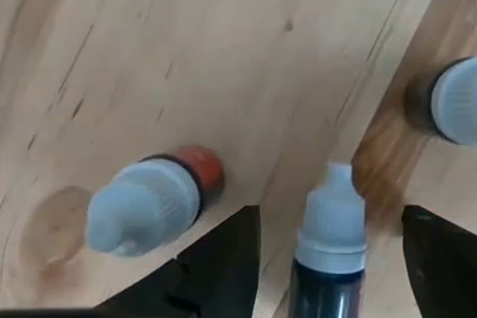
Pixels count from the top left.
**Question:** how far should the hand go to the side and up or down to be in front of the brown-bodied bottle near (149,203)
A rough figure will do.
**Answer:** left by 38 millimetres / up by 20 millimetres

